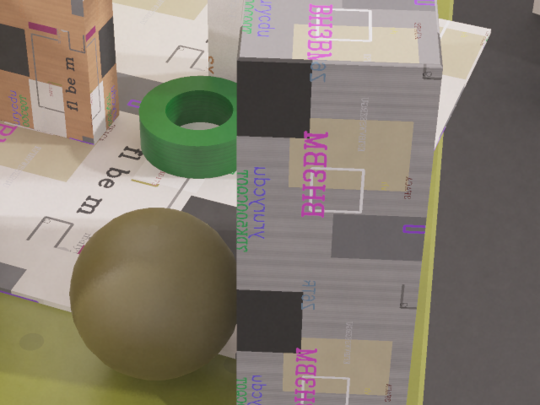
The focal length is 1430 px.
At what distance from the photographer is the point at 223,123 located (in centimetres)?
69.4

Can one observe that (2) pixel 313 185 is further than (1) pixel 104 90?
No

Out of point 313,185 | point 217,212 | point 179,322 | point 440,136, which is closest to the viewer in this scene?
point 313,185

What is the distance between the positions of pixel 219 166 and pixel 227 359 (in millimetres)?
116

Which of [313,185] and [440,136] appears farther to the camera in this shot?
[440,136]

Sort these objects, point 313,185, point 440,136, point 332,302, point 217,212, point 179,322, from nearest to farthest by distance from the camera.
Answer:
1. point 313,185
2. point 332,302
3. point 179,322
4. point 217,212
5. point 440,136

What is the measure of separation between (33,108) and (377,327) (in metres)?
0.276

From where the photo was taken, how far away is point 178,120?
69.3 centimetres

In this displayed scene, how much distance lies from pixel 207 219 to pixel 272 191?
0.695 feet

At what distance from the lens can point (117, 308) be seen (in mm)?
524

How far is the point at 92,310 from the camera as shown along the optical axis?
20.87 inches

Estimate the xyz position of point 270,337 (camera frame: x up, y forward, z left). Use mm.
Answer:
(-44, 471, 0)

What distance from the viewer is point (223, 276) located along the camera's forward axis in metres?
0.536

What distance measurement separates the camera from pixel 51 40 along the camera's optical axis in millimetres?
653

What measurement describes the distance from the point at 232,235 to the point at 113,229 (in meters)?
0.104

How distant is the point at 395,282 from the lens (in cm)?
45.4

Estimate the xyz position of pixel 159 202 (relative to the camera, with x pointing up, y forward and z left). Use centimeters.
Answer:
(0.0, 65.1, 5.0)

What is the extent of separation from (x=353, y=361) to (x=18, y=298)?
186 mm

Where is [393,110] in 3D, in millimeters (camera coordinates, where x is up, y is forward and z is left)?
(26, 412, -36)

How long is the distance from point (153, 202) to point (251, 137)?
0.236m

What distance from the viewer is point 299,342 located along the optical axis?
0.472m

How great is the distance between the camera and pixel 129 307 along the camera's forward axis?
523 millimetres

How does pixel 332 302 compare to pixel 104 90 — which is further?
pixel 104 90
